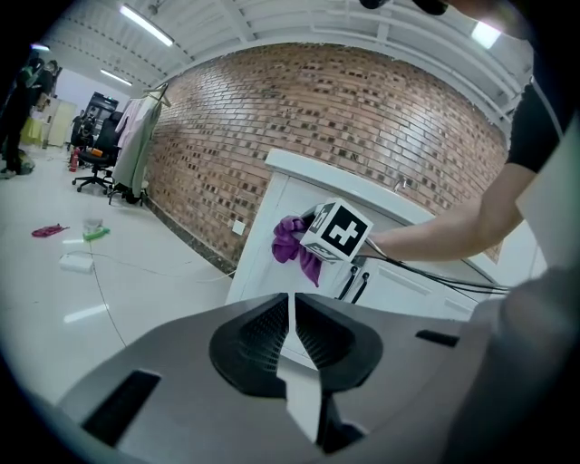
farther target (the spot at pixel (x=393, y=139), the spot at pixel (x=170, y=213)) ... the spot at pixel (x=170, y=213)
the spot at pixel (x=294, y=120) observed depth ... 0.825 meters
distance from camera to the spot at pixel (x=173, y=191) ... 1.171 meters
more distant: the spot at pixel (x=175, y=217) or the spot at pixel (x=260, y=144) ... the spot at pixel (x=175, y=217)
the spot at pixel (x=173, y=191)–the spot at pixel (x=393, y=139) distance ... 1.985 meters
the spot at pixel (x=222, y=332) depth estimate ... 0.051 meters
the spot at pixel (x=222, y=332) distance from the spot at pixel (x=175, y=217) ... 1.616 meters
